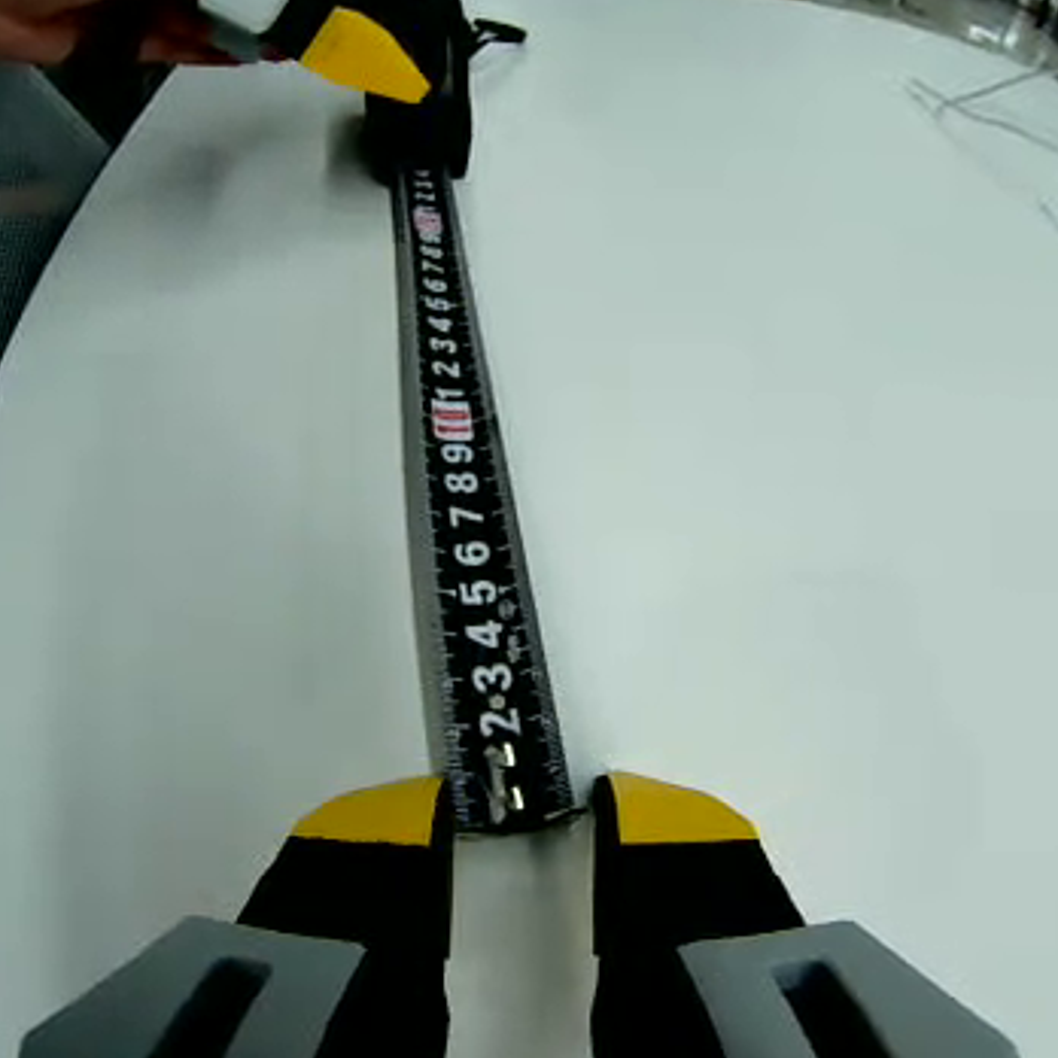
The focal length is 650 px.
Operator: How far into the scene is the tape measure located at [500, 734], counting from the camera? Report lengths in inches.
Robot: approx. 4.8in
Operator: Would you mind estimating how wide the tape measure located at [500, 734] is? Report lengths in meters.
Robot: approx. 0.025m
